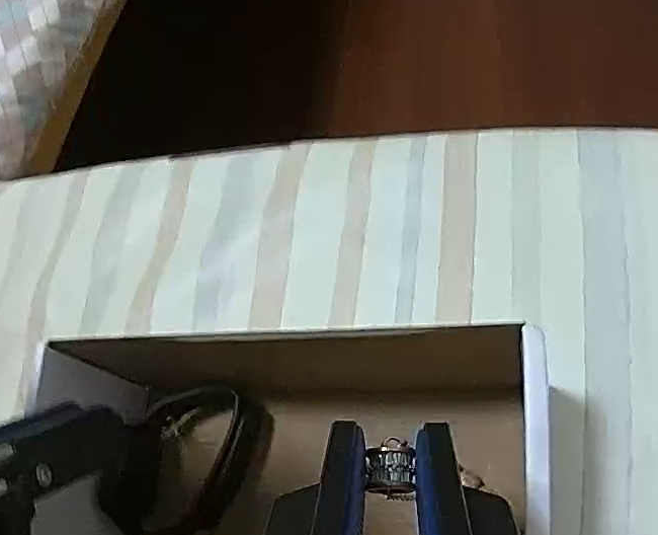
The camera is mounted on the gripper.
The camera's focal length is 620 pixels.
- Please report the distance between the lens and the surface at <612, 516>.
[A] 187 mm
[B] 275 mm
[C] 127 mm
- A
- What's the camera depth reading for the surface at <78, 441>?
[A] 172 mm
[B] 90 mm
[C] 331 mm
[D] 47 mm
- A
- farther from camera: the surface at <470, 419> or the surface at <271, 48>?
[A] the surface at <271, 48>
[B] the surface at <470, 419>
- A
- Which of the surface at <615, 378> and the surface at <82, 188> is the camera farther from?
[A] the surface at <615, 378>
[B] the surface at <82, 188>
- B
